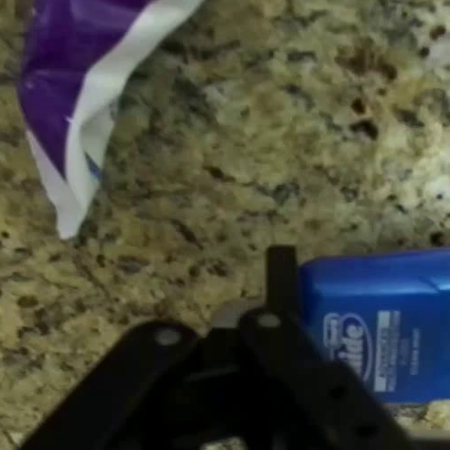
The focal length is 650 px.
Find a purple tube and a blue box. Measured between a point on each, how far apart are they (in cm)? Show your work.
Purple tube: pixel (118, 14), depth ≈ 14.7 cm
Blue box: pixel (404, 354), depth ≈ 15.7 cm
Gap in the image plane ≈ 10.3 cm
Depth gap = 15.7 − 14.7 = 1.0 cm
Straight-line distance = √(gap in the image plane² + depth gap²) = √(10.3² + 1.0²) = 10.3 cm
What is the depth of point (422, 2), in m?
0.17
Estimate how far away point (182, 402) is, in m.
0.11
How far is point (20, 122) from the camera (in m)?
0.19
